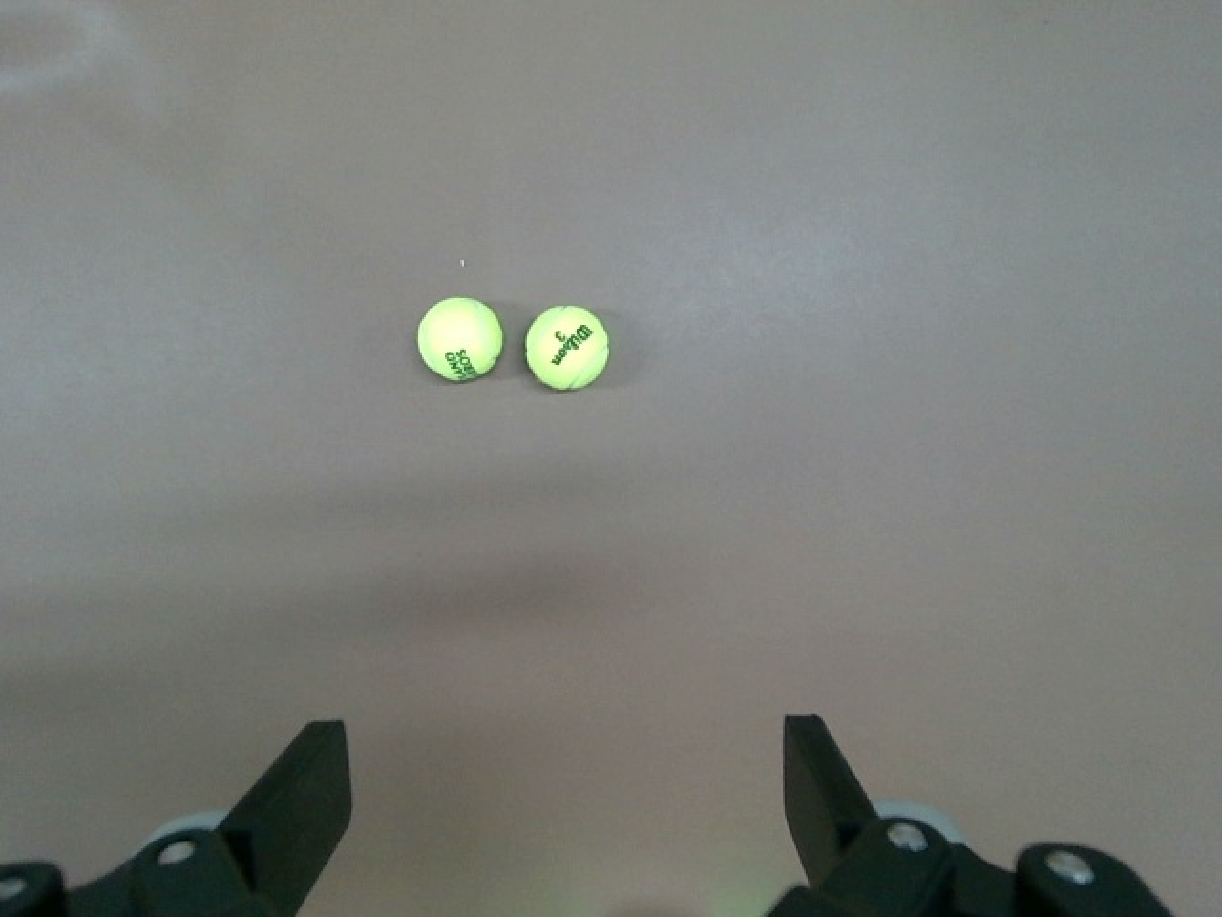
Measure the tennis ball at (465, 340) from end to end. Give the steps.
Real span ≈ 6.8 cm
Edges: (419, 340), (503, 340)
Apparent span = 503 - 419 = 84 px
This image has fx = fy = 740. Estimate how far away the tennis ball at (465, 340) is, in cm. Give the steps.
Depth = focal length · real span / apparent span = 740 · 6.8 / 84 = 59.9 cm
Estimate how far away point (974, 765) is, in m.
0.686
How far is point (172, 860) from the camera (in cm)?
10.1
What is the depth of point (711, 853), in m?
0.708
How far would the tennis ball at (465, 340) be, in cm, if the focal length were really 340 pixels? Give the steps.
Depth = focal length · real span / apparent span = 340 · 6.8 / 84 = 27.5 cm
